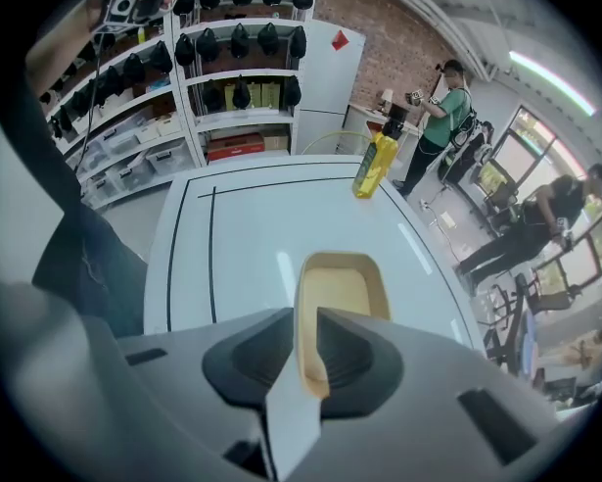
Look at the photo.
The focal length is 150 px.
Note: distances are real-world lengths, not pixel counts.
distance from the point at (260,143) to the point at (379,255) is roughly 1.71 m
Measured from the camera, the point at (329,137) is 1.45 m away.
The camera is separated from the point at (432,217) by 1.58 m.
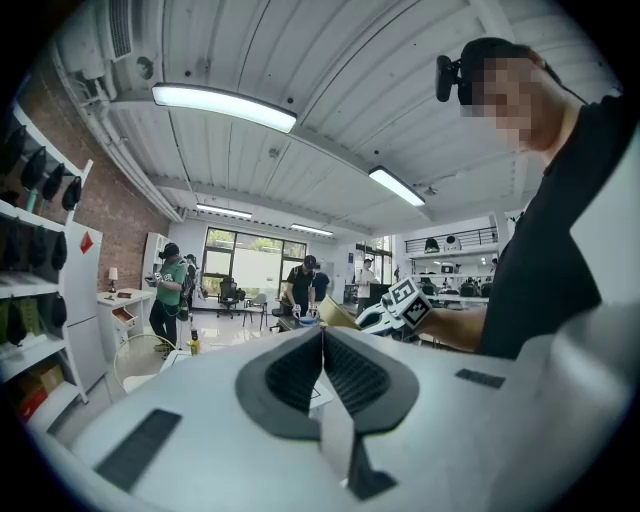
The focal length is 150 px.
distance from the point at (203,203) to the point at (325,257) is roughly 4.04 m
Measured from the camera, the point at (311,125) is 1.32 m away.
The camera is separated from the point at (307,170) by 2.13 m.
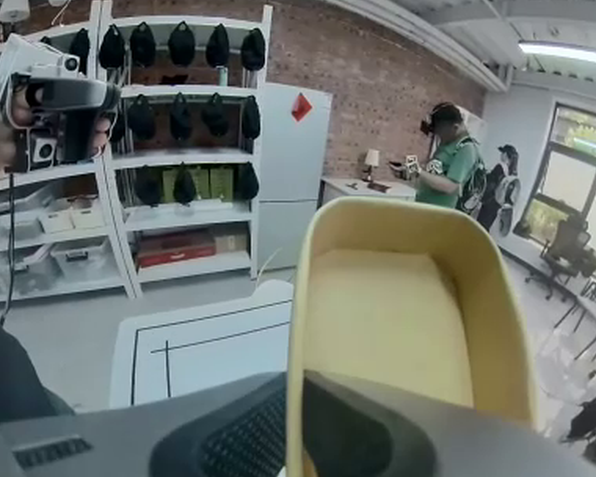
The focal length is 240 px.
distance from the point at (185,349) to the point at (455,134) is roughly 1.75 m
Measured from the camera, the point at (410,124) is 2.70 m away.
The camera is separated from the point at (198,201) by 1.77 m.
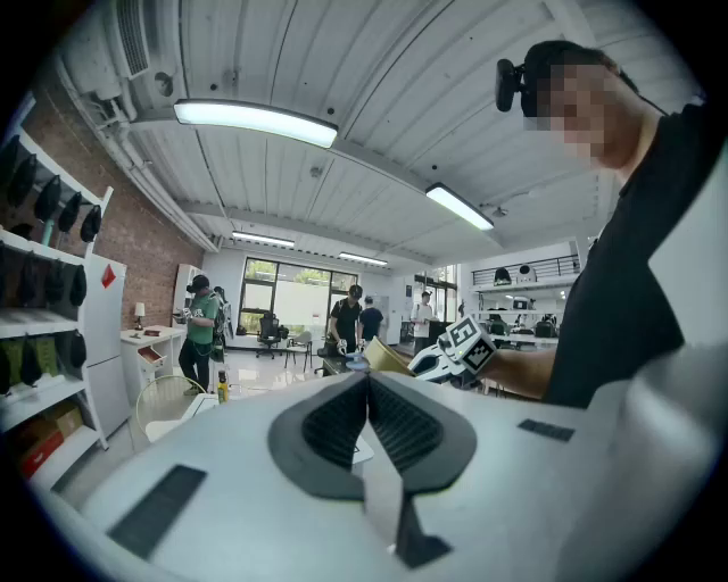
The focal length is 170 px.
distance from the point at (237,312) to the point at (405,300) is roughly 4.92 m
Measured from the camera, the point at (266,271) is 4.48 m away.
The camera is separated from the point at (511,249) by 2.72 m.
